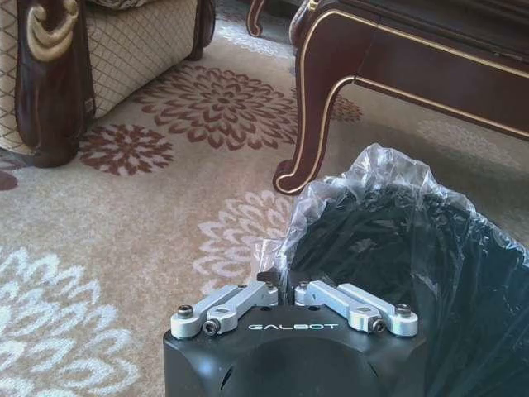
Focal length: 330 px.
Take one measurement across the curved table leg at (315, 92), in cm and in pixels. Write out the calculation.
Actual span ~ 38.7 cm
Edge pixels: (276, 189), (346, 18)
Span in the image = sqrt((346 - 276)**2 + (189 - 18)**2) = 185 px
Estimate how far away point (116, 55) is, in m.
0.739
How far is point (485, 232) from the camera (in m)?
0.256
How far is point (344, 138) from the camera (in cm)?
111.6
